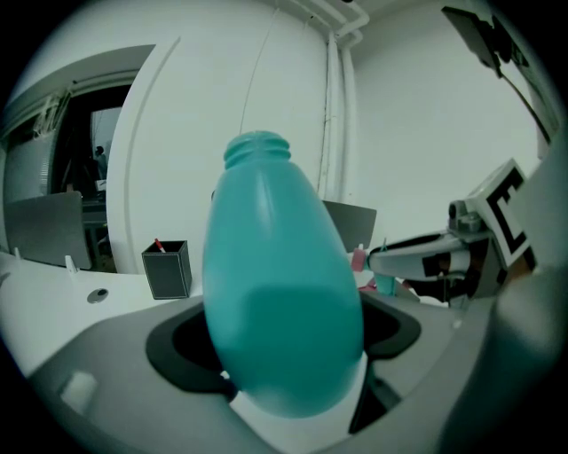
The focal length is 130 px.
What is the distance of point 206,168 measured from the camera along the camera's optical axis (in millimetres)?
471

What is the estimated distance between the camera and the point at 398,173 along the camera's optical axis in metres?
0.64

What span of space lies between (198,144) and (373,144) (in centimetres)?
104.4

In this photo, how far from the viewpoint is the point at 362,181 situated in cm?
85.2

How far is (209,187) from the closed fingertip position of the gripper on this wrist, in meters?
0.55

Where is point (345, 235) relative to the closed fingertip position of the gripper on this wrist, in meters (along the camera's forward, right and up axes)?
(0.475, 0.269, 0.013)

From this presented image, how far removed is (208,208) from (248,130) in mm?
395

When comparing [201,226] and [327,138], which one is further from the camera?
[327,138]

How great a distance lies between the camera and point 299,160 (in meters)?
0.69

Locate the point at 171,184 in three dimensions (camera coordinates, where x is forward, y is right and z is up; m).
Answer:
(0.413, -0.438, 0.161)

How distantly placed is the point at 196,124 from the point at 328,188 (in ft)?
2.33

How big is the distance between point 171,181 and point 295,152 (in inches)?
23.55

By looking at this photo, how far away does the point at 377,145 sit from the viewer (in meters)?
0.73

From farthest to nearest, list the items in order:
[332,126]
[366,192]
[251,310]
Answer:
1. [366,192]
2. [332,126]
3. [251,310]

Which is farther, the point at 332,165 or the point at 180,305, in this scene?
the point at 332,165

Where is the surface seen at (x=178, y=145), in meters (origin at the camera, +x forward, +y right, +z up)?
(0.391, -0.413, 0.314)

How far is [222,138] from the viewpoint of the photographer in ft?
1.55

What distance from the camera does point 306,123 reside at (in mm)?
660

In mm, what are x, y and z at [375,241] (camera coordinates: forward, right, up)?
(791, 601, -100)

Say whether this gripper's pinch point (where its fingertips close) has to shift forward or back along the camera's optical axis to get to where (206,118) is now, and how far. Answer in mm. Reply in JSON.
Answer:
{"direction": "forward", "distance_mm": 304}

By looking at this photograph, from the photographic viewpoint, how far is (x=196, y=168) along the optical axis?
0.45 meters

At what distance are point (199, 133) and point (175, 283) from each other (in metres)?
0.54

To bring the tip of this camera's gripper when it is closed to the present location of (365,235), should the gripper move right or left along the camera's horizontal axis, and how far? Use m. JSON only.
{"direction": "right", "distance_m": 0.427}

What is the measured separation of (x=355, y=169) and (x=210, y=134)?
0.89 m

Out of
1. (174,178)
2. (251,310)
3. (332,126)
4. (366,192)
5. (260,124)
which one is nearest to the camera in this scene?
(251,310)

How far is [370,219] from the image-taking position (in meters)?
0.66

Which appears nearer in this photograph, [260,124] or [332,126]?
[260,124]
